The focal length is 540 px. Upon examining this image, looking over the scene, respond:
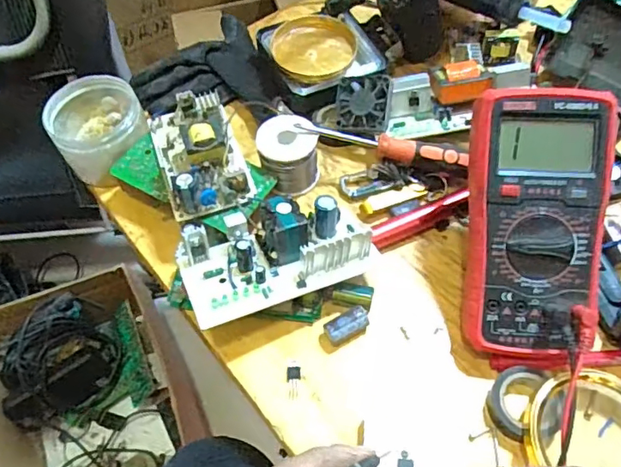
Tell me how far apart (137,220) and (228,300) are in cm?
14.9

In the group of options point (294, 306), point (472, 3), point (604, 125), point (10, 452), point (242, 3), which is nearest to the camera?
point (604, 125)

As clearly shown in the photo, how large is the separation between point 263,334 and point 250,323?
0.013 meters

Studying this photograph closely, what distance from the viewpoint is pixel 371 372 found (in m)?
0.401

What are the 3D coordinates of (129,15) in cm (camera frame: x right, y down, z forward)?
(-38.9, -46.9, 115.6)

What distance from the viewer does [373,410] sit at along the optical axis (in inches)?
15.23

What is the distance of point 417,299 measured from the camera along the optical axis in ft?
1.394

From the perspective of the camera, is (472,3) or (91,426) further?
(91,426)

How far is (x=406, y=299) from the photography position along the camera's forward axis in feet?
1.396

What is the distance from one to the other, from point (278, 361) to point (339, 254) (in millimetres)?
94

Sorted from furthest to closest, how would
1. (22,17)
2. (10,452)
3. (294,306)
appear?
(10,452)
(22,17)
(294,306)

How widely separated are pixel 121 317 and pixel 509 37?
2.332 feet

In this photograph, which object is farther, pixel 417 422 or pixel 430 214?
pixel 430 214

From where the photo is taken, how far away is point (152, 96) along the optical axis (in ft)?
1.779

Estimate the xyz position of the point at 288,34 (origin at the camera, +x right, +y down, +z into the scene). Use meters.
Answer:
(-0.022, -0.200, 0.541)

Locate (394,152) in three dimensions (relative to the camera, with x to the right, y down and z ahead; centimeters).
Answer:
(7.1, -6.9, 45.7)

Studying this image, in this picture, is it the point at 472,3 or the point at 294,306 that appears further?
the point at 472,3

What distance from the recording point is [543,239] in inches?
14.46

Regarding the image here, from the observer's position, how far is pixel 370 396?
1.288 ft

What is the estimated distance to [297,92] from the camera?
0.508 metres

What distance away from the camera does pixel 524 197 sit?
0.364 m

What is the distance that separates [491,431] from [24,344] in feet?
2.328

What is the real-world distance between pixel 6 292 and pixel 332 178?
0.794 meters
